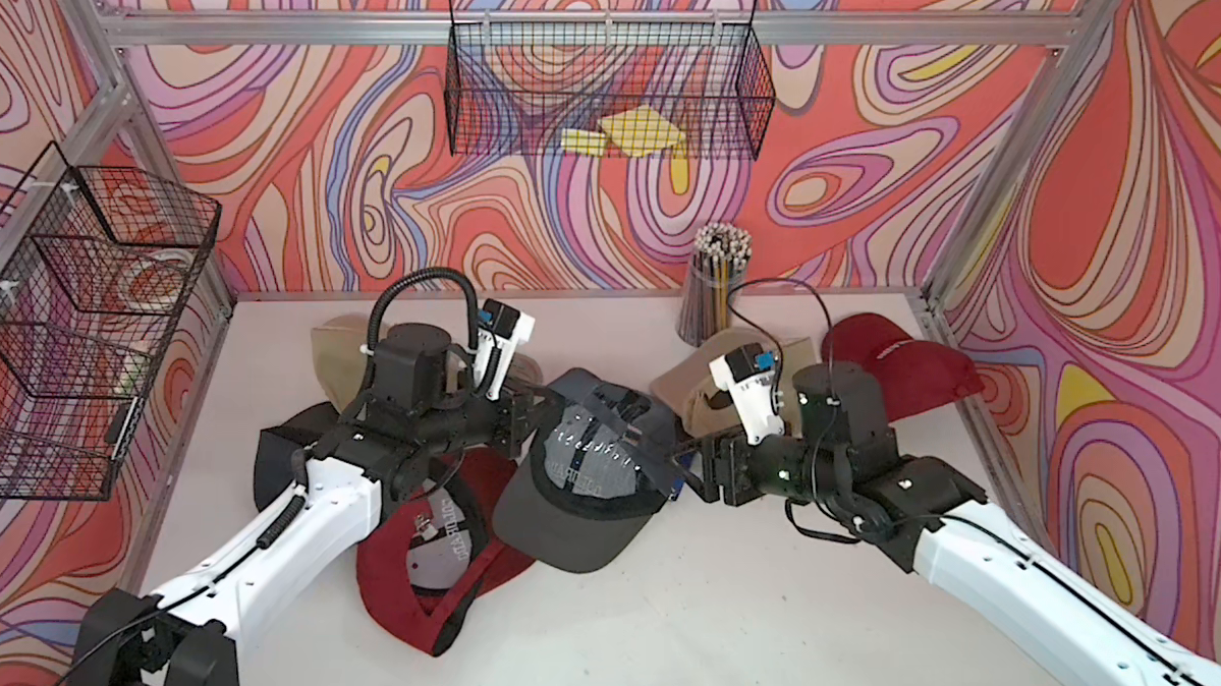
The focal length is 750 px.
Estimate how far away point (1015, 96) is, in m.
1.00
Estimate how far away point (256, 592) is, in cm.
47.5
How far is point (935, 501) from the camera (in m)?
0.56
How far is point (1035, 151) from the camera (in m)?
1.03
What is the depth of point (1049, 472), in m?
1.01
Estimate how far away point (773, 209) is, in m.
1.16
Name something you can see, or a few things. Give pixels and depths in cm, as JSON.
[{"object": "pencil cup with pencils", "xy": [716, 273], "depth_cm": 104.6}, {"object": "yellow sticky notes", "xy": [636, 129], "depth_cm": 92.3}]
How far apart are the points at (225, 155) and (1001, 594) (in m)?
1.05
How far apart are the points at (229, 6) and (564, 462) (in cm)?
69.1
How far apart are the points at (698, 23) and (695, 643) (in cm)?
73.7
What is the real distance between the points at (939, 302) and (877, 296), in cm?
11.2
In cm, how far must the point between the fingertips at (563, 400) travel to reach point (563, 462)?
15.0
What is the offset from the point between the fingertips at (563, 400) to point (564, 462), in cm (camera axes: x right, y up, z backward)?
0.4, -8.3, -12.5
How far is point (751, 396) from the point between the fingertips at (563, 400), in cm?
19.9
